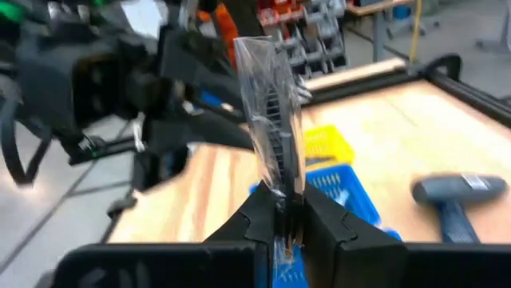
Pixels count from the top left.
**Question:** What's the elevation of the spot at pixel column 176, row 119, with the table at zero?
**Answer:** 0.247 m

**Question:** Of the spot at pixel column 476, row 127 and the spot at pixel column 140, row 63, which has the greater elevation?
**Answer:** The spot at pixel column 140, row 63

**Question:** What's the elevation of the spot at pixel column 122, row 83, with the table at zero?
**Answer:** 0.281 m

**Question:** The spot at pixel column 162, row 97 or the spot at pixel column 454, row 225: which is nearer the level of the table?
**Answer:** The spot at pixel column 454, row 225

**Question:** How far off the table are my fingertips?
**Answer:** 0.245 m

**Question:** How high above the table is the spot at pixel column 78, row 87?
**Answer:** 0.293 m

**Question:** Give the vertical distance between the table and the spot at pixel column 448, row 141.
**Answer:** 0.000 m

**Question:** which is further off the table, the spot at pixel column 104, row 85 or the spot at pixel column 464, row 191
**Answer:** The spot at pixel column 104, row 85

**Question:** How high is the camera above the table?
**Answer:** 0.321 m

